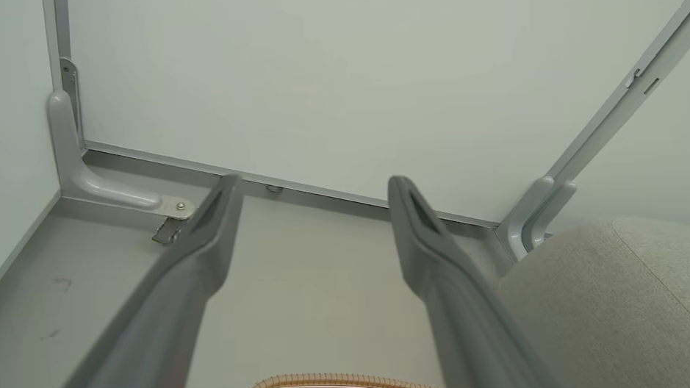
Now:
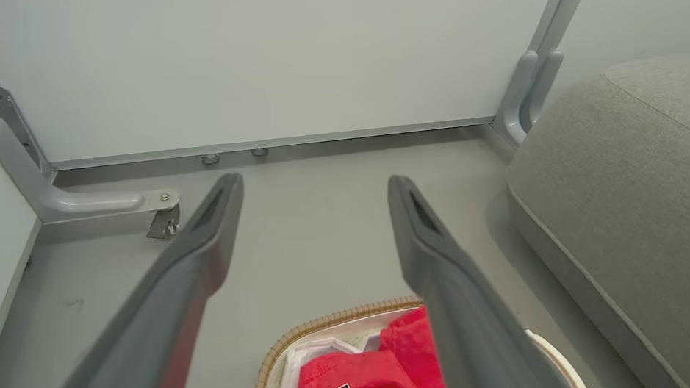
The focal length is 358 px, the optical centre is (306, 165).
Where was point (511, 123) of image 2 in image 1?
[513, 235]
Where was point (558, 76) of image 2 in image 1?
[566, 207]
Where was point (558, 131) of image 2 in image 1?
[558, 262]
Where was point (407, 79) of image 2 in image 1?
[431, 167]
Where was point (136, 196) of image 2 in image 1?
[155, 197]
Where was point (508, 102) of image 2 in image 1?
[516, 215]
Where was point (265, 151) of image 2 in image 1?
[280, 189]
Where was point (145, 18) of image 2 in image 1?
[222, 45]
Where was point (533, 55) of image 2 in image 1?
[549, 180]
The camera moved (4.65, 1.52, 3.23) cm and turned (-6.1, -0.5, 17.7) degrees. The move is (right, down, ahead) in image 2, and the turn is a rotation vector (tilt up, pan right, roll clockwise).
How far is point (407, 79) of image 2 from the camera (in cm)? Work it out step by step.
Same point in image 1: (431, 167)
Lens distortion: small
Without the rotation = (431, 167) rotated by (6.1, 0.5, -17.7) degrees = (425, 90)
Disparity in x = 425 − 407 = 18 px
Pixels from centre = 425 − 306 = 119 px
Depth = (focal length × move right − pixels from centre × move ahead) / disparity = (358 × 4.65 − 119 × 3.23) / 18 = (1664.7 − 384.37) / 18 = 1280.33 / 18 = 71.1 cm
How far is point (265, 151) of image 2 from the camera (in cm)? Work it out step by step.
Same point in image 1: (280, 189)
Lens distortion: small
Without the rotation = (280, 189) rotated by (6.1, 0.5, -17.7) degrees = (286, 158)
Disparity in x = 286 − 265 = 21 px
Pixels from centre = 286 − 306 = -20 px
Depth = (focal length × move right − pixels from centre × move ahead) / disparity = (358 × 4.65 − (-20) × 3.23) / 21 = (1664.7 − (-64.6)) / 21 = 1729.3 / 21 = 82.3 cm
